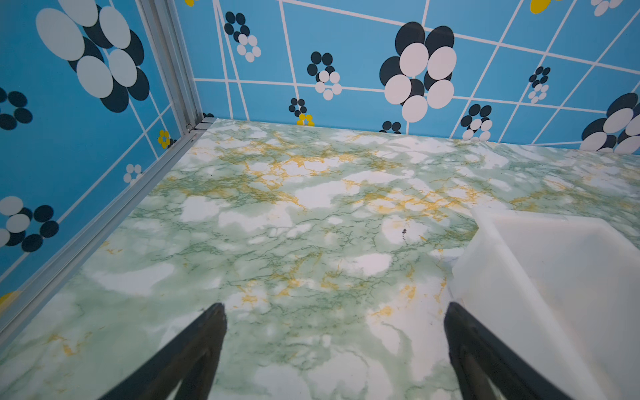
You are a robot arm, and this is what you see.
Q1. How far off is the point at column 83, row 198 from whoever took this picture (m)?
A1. Its depth is about 0.272 m.

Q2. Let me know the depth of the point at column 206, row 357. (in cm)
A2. About 8.5 cm from the camera.

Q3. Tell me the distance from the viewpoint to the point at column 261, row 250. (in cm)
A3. Roughly 23.8 cm.

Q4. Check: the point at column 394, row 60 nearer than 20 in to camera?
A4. Yes

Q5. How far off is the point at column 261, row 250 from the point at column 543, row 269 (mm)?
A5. That's roughly 293 mm.

